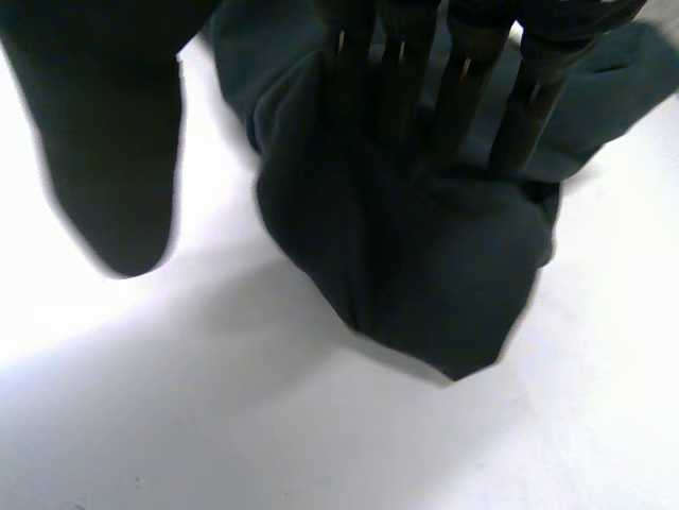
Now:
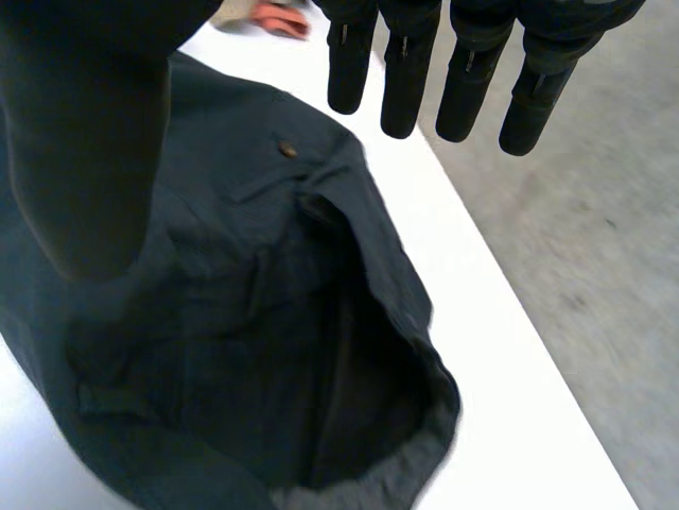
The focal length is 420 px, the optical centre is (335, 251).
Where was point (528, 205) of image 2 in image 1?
out of view
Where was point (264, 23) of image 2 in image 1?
out of view
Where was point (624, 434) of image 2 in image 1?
out of view
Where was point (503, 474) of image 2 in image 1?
out of view
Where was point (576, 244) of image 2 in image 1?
out of view
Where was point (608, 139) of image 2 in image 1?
out of view
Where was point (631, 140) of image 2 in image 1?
out of view
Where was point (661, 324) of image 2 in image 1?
out of view
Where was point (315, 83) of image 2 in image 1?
out of view
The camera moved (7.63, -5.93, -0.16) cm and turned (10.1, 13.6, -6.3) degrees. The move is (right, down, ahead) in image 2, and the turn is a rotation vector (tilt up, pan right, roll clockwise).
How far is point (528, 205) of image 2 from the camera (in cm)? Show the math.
In image 1: out of view, so can't triangulate
Depth by eye ≈ 65.5 cm
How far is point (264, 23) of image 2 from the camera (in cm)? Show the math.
In image 1: out of view, so can't triangulate
Depth by eye ≈ 58.0 cm
